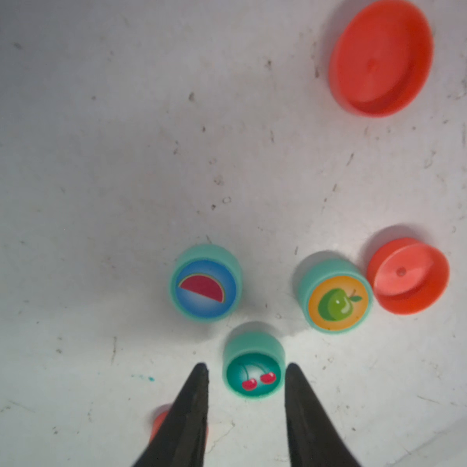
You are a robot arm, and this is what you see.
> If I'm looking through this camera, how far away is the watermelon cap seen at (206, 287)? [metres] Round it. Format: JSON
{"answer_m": 0.09}
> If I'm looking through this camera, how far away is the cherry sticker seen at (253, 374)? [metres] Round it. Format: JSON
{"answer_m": 0.11}
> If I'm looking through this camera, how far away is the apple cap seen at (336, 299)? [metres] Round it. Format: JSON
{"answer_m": 0.10}
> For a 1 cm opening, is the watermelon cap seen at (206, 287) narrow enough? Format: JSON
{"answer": false}
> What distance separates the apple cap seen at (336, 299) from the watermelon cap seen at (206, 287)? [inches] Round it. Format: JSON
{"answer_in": 2}
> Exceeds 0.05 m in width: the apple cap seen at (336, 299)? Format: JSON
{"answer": false}
